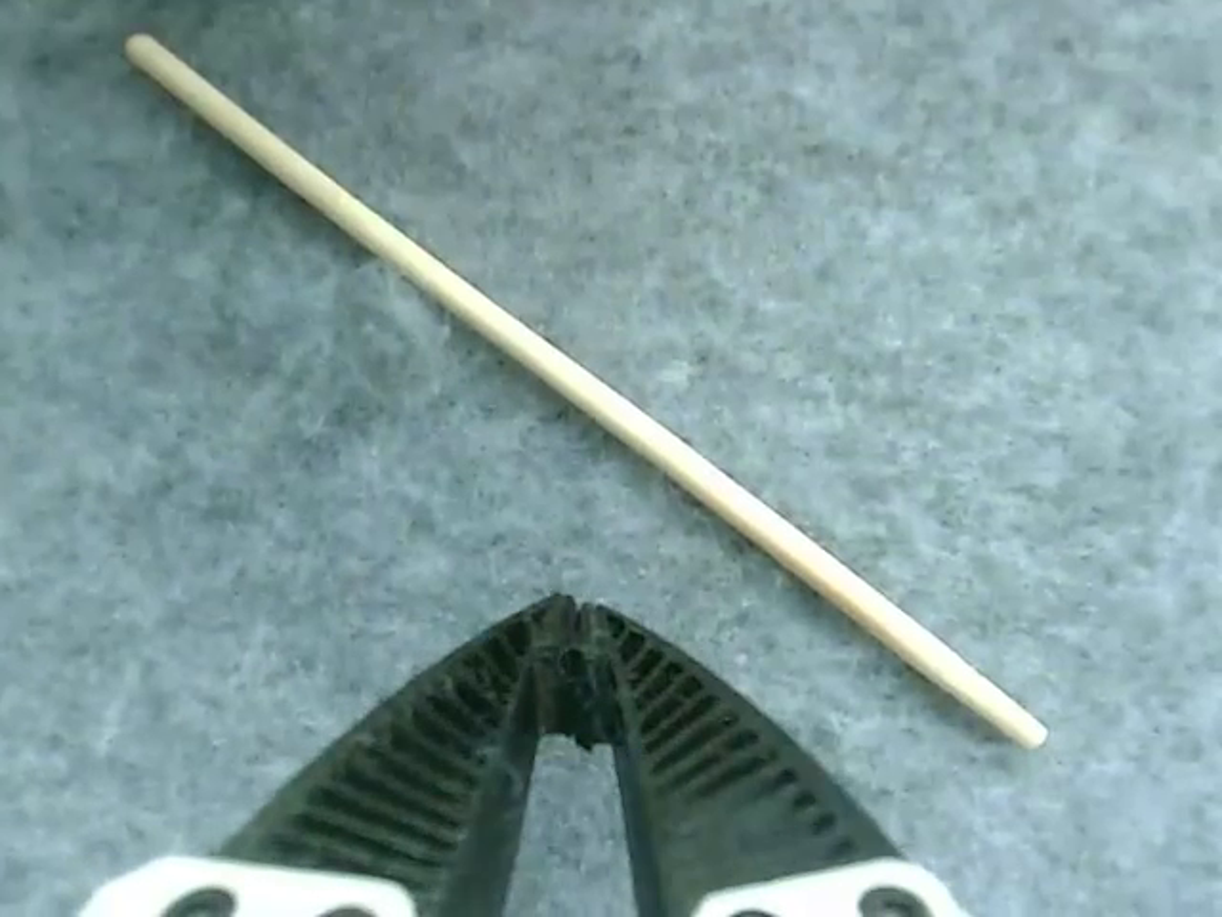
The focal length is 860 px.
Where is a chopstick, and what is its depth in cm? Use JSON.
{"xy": [573, 383], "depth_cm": 14.3}
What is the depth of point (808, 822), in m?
0.085
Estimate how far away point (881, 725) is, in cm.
13.4
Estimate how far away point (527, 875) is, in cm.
13.2
